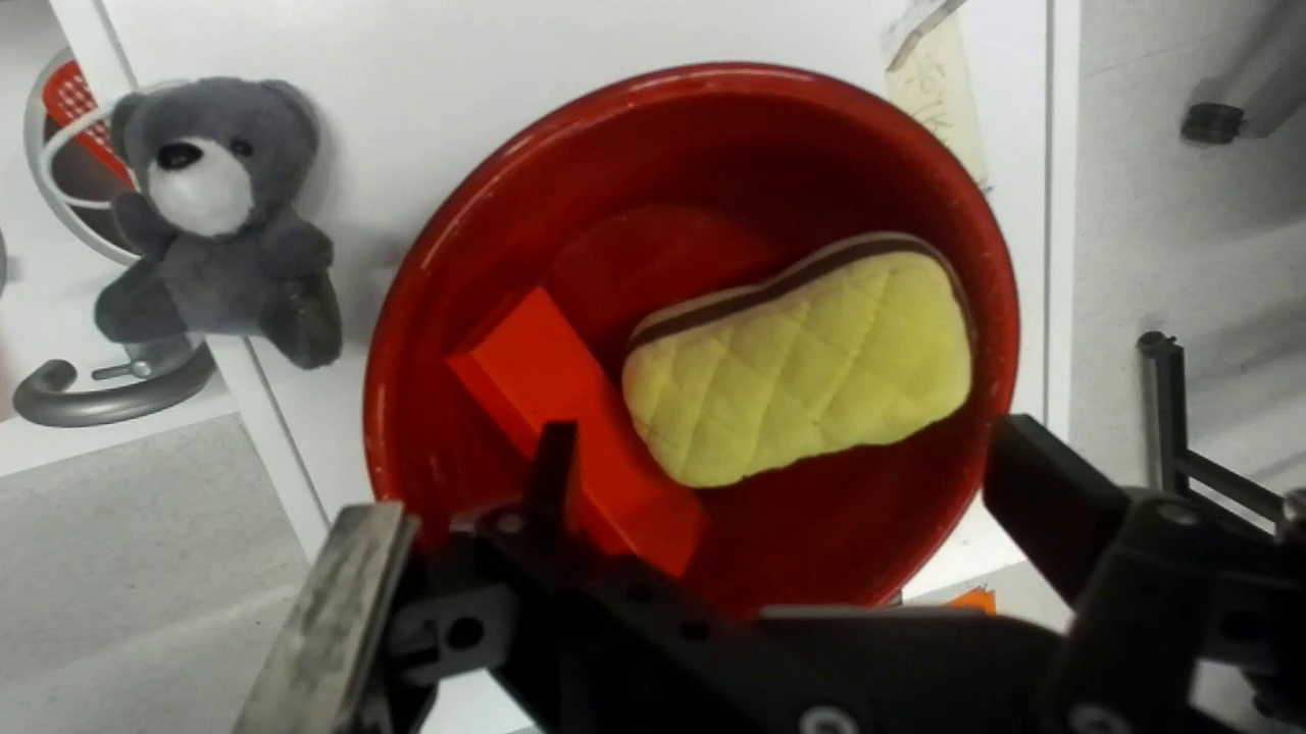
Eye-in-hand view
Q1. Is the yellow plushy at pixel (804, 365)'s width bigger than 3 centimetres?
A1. yes

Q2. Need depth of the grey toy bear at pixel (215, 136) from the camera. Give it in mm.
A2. 155

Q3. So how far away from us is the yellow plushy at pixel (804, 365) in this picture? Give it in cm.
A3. 17.4

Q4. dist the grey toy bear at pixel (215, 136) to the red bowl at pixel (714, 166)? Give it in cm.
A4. 11.4

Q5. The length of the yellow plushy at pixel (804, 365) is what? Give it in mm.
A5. 84

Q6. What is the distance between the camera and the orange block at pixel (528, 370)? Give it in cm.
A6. 18.8

